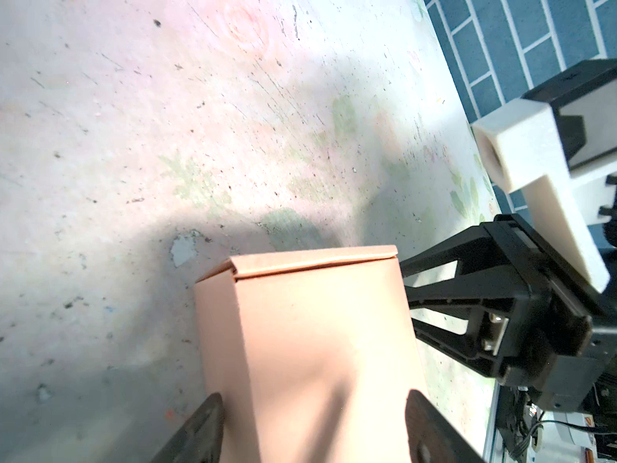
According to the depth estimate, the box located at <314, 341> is 4 inches from the camera.
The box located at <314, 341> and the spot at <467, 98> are 24 inches apart.
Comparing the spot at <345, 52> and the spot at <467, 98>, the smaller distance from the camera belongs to the spot at <345, 52>.
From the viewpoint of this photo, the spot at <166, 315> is 4 inches away.
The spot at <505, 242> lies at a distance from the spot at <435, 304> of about 2 inches.
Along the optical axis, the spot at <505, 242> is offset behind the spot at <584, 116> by 2 inches.
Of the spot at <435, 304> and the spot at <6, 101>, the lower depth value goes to the spot at <6, 101>.
